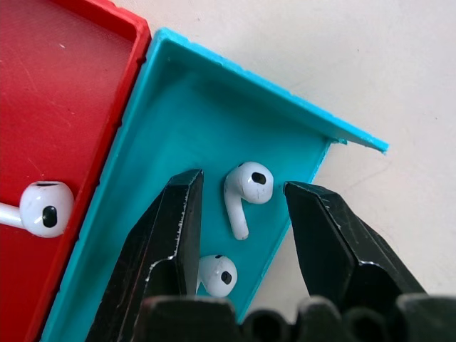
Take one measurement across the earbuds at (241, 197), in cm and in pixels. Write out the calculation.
Physical span ≈ 2.5 cm
Opposite edges: (228, 219), (262, 165)
Span in pixels = √((262 − 228)² + (219 − 165)²) = 64 px
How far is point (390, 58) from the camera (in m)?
0.11
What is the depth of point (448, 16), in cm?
11.2
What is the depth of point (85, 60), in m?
0.09
